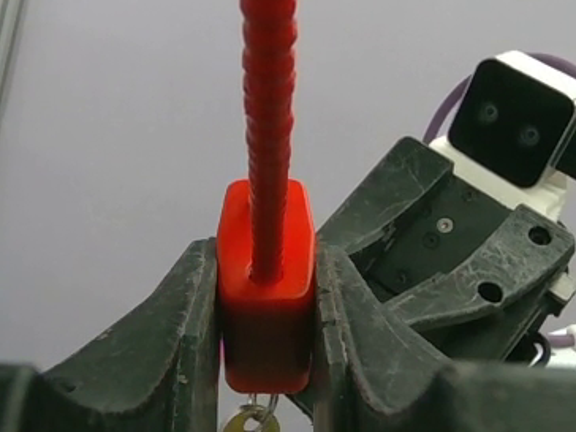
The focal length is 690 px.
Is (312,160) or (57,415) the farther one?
(312,160)

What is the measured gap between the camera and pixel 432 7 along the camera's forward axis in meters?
0.757

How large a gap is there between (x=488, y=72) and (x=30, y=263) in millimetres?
822

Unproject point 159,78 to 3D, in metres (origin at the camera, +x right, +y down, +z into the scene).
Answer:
(-0.165, -0.176, 0.863)

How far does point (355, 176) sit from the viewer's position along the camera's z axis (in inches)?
31.66

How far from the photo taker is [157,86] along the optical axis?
864 millimetres

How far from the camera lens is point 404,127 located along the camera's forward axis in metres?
0.781

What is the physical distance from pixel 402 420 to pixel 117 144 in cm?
87.9

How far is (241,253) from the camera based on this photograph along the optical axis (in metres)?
0.128

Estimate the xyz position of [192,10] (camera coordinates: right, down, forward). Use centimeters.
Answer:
(-12.0, -25.7, 84.0)

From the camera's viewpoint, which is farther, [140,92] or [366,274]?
[140,92]

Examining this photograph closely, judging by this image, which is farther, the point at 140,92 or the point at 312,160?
the point at 140,92

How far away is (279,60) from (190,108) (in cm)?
79.2

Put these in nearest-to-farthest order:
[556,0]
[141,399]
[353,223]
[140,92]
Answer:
[141,399] < [353,223] < [556,0] < [140,92]

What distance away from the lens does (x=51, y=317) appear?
3.101 ft

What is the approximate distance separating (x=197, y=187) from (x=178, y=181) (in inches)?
1.08

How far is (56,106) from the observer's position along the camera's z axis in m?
0.910

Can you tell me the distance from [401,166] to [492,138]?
0.044m

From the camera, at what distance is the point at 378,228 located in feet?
0.738

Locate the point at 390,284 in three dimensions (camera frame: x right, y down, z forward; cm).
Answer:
(3.5, 2.3, 23.7)

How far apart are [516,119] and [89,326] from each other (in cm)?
78.2

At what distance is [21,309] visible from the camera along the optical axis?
0.959m

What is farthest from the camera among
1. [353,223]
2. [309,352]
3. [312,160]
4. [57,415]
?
[312,160]
